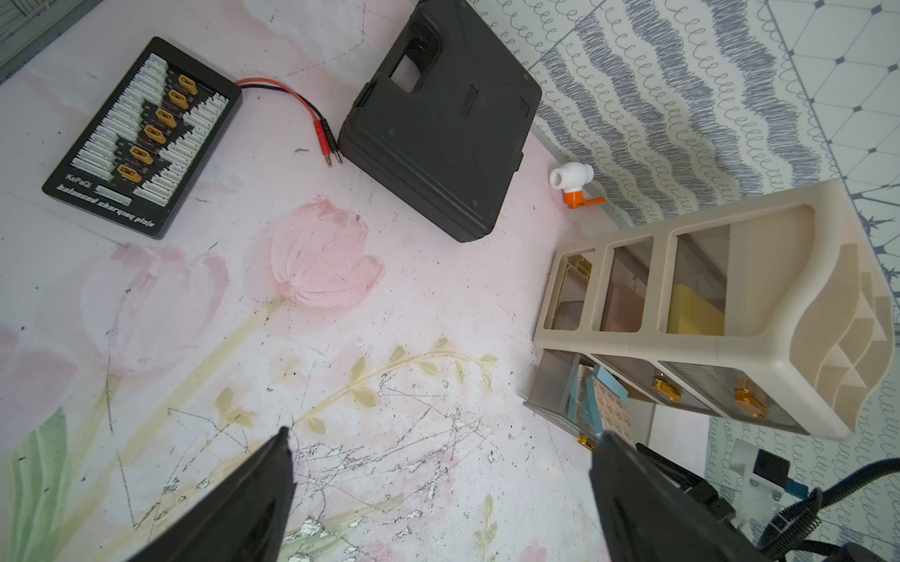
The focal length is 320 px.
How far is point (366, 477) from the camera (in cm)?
31.6
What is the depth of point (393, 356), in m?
0.346
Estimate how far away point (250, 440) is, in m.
0.273
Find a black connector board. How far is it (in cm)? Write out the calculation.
Location: (129, 168)
Edge pixels: (99, 216), (194, 59)
Span in the image = sqrt((194 - 99)**2 + (216 - 59)**2) = 184 px
Real span ~ 14.2 cm
Depth = focal length * real span / span in the image = 320 * 14.2 / 184 = 24.7 cm
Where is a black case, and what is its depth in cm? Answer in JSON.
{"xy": [436, 139], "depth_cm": 32.9}
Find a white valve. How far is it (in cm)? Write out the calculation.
Location: (570, 176)
Edge pixels: (549, 177), (593, 177)
Span in the image = 593 - 549 = 44 px
Real span ~ 7.3 cm
Depth = focal length * real span / span in the image = 320 * 7.3 / 44 = 53.1 cm
